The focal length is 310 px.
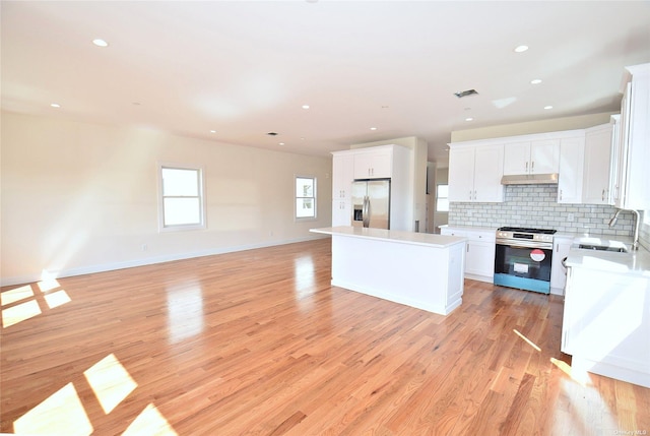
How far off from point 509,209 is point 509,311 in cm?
215

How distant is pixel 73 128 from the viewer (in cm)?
525

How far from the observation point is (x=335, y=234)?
4.55 m

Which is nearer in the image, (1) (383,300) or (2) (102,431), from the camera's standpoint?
(2) (102,431)

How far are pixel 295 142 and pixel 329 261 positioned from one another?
2889 mm

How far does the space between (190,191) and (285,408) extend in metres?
5.92

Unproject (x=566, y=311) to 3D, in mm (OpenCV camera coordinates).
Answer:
(2006, 777, 2545)

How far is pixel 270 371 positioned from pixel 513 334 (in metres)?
2.45

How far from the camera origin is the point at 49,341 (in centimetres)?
297

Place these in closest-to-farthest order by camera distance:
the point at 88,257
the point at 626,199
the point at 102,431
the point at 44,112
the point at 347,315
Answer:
the point at 102,431
the point at 626,199
the point at 347,315
the point at 44,112
the point at 88,257

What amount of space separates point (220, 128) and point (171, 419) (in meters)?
4.95

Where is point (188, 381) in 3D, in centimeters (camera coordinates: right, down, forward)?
(-104, 124, 232)

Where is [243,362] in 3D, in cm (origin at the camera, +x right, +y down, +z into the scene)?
(-69, 122, 260)

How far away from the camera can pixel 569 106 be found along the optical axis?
416cm

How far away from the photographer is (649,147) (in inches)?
91.3

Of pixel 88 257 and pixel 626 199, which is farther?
pixel 88 257

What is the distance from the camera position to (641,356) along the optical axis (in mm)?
2262

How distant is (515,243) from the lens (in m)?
4.53

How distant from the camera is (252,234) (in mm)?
8141

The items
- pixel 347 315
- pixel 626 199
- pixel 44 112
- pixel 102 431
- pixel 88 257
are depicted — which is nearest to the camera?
pixel 102 431

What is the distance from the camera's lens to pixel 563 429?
185cm

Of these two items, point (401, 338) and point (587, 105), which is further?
point (587, 105)

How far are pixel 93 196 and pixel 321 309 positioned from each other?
15.4 ft
